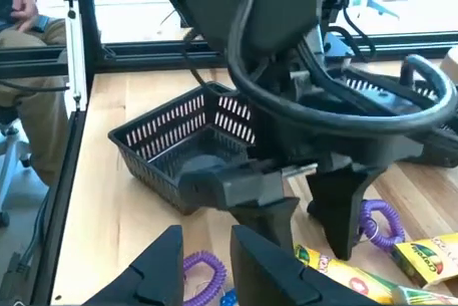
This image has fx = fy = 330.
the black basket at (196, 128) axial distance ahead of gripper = 299 millimetres
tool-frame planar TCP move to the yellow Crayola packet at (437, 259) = 193 millimetres right, 94 millimetres down
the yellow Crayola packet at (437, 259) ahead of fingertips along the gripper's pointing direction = 123 millimetres
